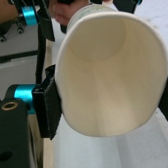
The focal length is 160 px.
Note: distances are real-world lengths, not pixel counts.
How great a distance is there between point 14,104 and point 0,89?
142.8 centimetres

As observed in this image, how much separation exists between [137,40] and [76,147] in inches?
5.96

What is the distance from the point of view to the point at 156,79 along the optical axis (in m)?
0.091

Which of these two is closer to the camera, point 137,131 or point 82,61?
point 82,61

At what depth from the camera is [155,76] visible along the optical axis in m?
0.092

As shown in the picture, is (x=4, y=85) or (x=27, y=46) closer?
(x=4, y=85)

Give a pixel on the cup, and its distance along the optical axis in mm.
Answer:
(110, 77), 129 mm

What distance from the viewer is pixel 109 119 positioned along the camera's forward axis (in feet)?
0.335

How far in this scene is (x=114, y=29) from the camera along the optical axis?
12.3 centimetres

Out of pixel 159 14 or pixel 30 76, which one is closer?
pixel 159 14

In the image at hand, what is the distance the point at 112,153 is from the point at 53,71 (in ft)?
0.444

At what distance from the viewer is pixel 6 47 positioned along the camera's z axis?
1.797m

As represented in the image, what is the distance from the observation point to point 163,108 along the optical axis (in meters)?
0.094

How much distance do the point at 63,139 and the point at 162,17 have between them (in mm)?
364

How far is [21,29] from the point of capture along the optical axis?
78.81 inches

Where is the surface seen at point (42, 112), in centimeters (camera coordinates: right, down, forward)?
(-1.9, 1.3, 7.6)

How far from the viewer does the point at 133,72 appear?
0.112 meters

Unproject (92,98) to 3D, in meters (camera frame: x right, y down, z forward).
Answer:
(0.006, 0.010, 0.111)
